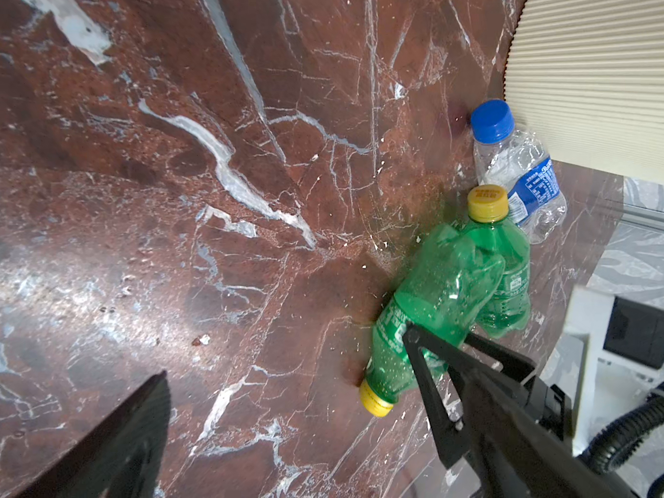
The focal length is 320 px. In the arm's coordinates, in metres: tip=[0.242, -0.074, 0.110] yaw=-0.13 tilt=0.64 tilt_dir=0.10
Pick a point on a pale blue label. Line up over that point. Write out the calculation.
Pale blue label: at (536, 188)
Going straight down, the gripper lands at: (198, 257)
Error right in the image ≈ 0.291 m
Error up in the image ≈ 0.000 m
Image right, in the arm's axes = (cos(yaw), sin(yaw)) = (cos(-0.13), sin(-0.13)) = (0.992, -0.130)
Image up, in the arm's axes = (-sin(yaw), cos(yaw)) = (0.130, 0.992)
Move = error right × image right + error up × image up = 0.291 × (0.992, -0.130) + 0.000 × (0.130, 0.992) = (0.289, -0.038) m
New position = tip + move = (0.242, -0.074) + (0.289, -0.038) = (0.531, -0.112) m
Length of the move = √(0.289² + (-0.038)²) = 0.291 m
Lined up before moving (within 0.02 m)? 0.291 ≥ 0.02, so no
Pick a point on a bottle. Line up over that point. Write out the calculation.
Bottle: at (511, 156)
Going straight down, the gripper lands at: (198, 257)
Error right in the image ≈ 0.261 m
Error up in the image ≈ 0.029 m
Image right, in the arm's axes = (cos(yaw), sin(yaw)) = (cos(-0.13), sin(-0.13)) = (0.992, -0.130)
Image up, in the arm's axes = (-sin(yaw), cos(yaw)) = (0.130, 0.992)
Move = error right × image right + error up × image up = 0.261 × (0.992, -0.130) + 0.029 × (0.130, 0.992) = (0.263, -0.005) m
New position = tip + move = (0.242, -0.074) + (0.263, -0.005) = (0.505, -0.079) m
Length of the move = √(0.263² + (-0.005)²) = 0.263 m
Lined up before moving (within 0.02 m)? 0.263 ≥ 0.02, so no
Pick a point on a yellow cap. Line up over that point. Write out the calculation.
Yellow cap: at (488, 208)
Going straight down, the gripper lands at: (198, 257)
Error right in the image ≈ 0.221 m
Error up in the image ≈ -0.005 m (measured parallel to the ground, though from here the point appears above the landing spot)
Image right, in the arm's axes = (cos(yaw), sin(yaw)) = (cos(-0.13), sin(-0.13)) = (0.992, -0.130)
Image up, in the arm's axes = (-sin(yaw), cos(yaw)) = (0.130, 0.992)
Move = error right × image right + error up × image up = 0.221 × (0.992, -0.130) + (-0.005) × (0.130, 0.992) = (0.219, -0.034) m
New position = tip + move = (0.242, -0.074) + (0.219, -0.034) = (0.461, -0.108) m
Length of the move = √(0.219² + (-0.034)²) = 0.222 m
Lined up before moving (within 0.02 m)? 0.222 ≥ 0.02, so no
